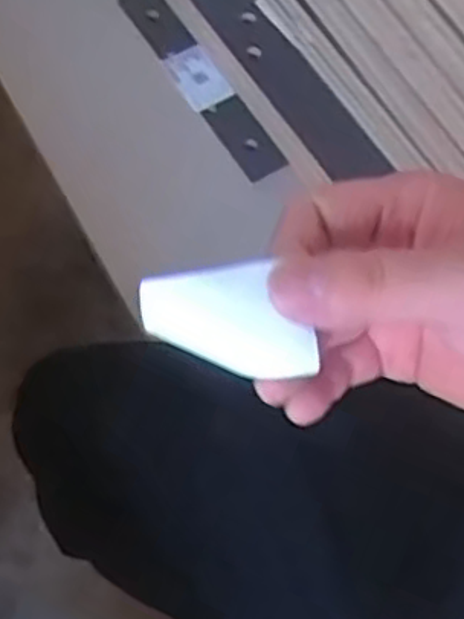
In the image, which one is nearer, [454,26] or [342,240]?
[342,240]

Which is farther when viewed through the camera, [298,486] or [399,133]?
[399,133]

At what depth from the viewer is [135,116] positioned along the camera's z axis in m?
0.761

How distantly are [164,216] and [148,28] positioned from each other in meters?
0.193

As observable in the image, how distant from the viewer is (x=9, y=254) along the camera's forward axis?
1.451m

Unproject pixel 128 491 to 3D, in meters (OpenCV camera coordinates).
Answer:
(-0.066, 0.116, 0.544)

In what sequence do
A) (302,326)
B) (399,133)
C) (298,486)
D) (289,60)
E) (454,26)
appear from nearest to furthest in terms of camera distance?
(302,326) → (298,486) → (454,26) → (399,133) → (289,60)

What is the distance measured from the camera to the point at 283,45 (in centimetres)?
76.7

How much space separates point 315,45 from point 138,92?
15.5cm

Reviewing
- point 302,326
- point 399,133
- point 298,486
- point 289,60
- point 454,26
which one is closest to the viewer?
point 302,326

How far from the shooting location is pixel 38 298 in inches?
57.15

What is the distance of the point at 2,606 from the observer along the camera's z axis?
46.88 inches

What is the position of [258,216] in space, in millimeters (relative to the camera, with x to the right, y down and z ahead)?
(21, -74, 713)

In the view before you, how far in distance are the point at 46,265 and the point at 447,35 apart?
98.6cm

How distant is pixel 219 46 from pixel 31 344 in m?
0.796

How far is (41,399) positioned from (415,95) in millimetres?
339

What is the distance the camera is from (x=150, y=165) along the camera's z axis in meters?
0.745

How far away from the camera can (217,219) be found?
72.1 cm

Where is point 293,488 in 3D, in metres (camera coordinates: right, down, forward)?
(0.037, 0.106, 0.513)

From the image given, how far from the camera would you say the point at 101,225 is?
2.440ft

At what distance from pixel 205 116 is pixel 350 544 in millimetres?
413

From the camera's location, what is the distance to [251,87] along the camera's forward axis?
0.758 metres

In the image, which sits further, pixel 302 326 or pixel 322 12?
pixel 322 12
